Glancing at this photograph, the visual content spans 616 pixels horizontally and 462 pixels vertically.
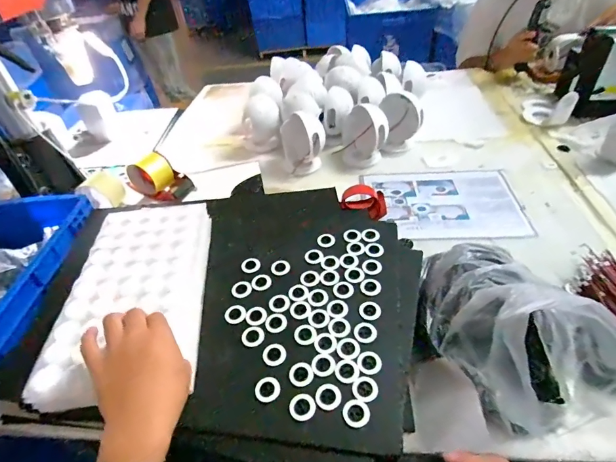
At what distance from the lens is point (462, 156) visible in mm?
855

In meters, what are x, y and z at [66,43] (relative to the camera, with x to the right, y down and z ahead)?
(-0.675, -0.522, 1.008)

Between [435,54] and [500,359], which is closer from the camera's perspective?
[500,359]

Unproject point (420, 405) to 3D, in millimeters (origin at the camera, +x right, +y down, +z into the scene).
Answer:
(140, 220, 458)

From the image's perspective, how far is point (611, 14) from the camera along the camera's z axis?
1.25m

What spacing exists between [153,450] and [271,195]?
0.57 meters

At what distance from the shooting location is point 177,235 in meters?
0.56

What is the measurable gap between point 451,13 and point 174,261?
185.0 centimetres

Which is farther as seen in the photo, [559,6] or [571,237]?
[559,6]

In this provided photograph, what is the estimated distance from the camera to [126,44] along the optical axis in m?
2.28

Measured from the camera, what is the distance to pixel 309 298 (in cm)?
51.5

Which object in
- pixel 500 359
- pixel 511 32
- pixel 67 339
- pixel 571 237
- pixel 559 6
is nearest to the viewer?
pixel 500 359

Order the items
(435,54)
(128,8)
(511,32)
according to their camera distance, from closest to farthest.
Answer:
(511,32)
(435,54)
(128,8)

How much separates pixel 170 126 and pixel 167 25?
1.57m

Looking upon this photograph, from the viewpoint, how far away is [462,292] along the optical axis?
1.568 ft

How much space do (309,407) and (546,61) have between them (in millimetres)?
1376

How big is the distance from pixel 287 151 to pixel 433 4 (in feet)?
4.69

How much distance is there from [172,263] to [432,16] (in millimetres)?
1892

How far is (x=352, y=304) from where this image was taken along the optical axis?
0.51 m

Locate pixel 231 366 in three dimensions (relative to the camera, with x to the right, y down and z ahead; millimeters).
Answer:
(-95, 167, 447)

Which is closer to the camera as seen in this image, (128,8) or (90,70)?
(90,70)

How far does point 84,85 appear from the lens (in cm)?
109.9

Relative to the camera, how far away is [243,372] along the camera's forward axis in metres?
0.44
